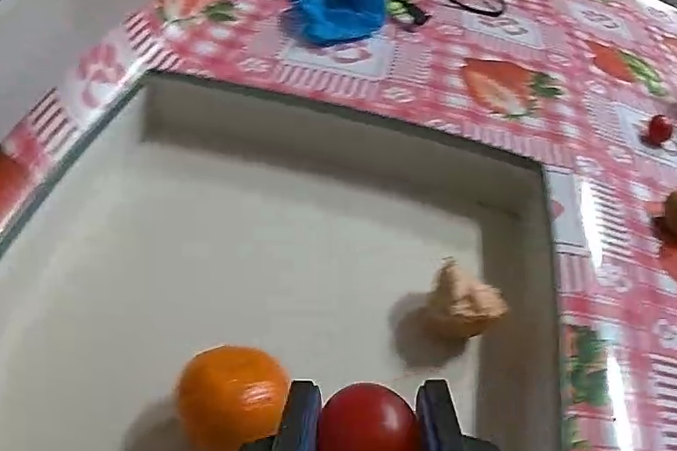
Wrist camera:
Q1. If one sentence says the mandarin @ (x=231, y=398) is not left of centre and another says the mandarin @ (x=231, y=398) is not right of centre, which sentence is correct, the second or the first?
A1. The second.

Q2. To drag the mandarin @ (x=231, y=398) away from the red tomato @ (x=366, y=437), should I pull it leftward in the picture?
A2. Yes.

